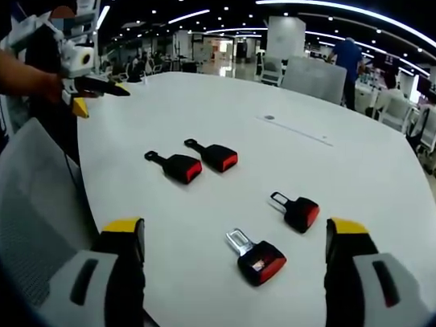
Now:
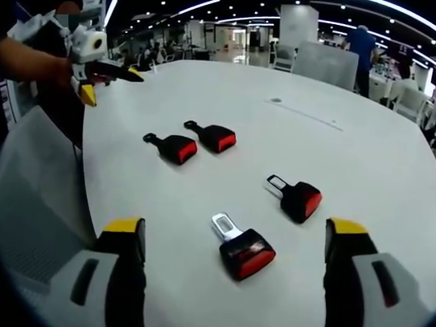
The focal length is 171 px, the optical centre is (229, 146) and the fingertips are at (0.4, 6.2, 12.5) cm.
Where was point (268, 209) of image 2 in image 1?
[273, 222]
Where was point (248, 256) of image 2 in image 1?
[265, 264]
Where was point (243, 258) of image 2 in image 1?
[260, 266]
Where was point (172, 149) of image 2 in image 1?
[178, 169]
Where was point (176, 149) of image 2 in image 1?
[182, 169]
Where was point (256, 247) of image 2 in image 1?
[270, 256]
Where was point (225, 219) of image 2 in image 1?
[239, 234]
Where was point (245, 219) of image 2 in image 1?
[255, 233]
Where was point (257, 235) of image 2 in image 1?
[270, 246]
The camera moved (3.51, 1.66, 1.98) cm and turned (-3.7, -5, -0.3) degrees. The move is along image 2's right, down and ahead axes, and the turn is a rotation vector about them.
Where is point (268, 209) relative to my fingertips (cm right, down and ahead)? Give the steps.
In image 1: (273, 222)
Lens distortion: too large to triangulate
Depth by eye ≈ 22.1 cm
Right of the camera ≈ 5.4 cm
Down from the camera ≈ 8.7 cm
Offset = (right, down, depth) − fingertips = (5.4, 8.7, 22.1) − (0.4, 6.2, 12.5) = (5.0, 2.5, 9.6) cm
Would the fingertips close on that exact spot? no
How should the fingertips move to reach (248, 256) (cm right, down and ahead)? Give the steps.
In image 1: (265, 264)
Lens distortion: too large to triangulate
Depth by eye ≈ 14.2 cm
Right of the camera ≈ 1.9 cm
Down from the camera ≈ 10.8 cm
Offset = (right, down, depth) − fingertips = (1.9, 10.8, 14.2) − (0.4, 6.2, 12.5) = (1.5, 4.6, 1.7) cm
Would the fingertips close on that exact spot? no
